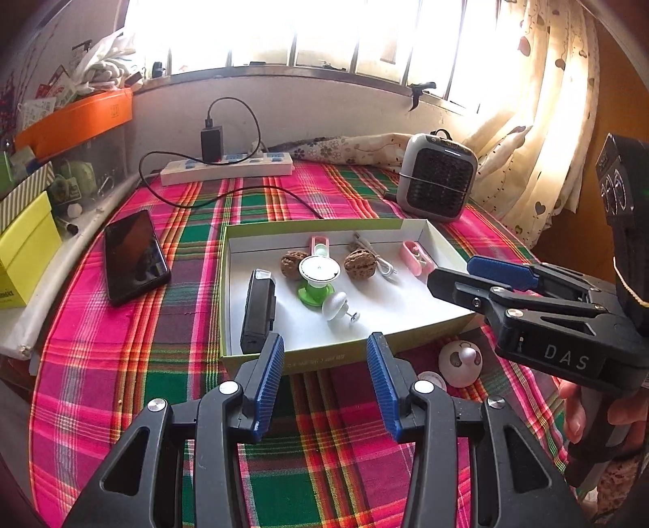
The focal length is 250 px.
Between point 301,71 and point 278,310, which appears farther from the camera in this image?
point 301,71

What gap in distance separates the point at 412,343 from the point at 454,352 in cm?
3.6

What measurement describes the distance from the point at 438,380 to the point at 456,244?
0.243 metres

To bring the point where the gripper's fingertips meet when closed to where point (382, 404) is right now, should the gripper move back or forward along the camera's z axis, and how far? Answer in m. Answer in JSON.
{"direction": "back", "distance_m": 0.049}

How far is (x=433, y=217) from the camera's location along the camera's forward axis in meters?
0.366

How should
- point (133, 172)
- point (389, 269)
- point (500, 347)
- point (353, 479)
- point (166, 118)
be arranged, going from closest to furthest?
point (500, 347) < point (353, 479) < point (389, 269) < point (166, 118) < point (133, 172)

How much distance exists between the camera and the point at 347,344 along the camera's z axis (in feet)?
0.503

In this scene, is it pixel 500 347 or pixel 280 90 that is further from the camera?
pixel 280 90

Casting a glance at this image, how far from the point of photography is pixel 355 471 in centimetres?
12.1

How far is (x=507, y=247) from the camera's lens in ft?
1.200

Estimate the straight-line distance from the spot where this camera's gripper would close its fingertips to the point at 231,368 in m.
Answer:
0.062

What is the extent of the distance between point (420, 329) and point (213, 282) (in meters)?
0.187

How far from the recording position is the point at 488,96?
45.7cm

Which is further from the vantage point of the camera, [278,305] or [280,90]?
[280,90]

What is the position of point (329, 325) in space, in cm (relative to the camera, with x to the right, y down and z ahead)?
(0.4, 4.0, 20.4)

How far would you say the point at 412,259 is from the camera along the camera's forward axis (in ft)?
0.859

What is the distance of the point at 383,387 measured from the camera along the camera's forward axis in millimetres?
82

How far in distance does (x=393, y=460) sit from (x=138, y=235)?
34.0 cm

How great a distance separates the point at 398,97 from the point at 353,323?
56.8 cm

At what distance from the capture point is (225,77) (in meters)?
0.373

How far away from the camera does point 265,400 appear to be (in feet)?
0.251

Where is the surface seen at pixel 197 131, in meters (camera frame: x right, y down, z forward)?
(-0.281, -0.319, 0.435)

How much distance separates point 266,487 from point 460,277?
16.9cm

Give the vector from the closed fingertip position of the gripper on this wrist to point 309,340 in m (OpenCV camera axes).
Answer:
(-0.011, 0.015, 0.060)

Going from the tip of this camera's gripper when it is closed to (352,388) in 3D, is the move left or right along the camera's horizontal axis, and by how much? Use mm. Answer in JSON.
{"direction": "right", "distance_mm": 20}

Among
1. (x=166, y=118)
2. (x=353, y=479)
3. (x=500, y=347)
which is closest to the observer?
(x=500, y=347)

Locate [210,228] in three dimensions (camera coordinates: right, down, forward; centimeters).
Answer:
(-14.2, -5.8, 28.4)
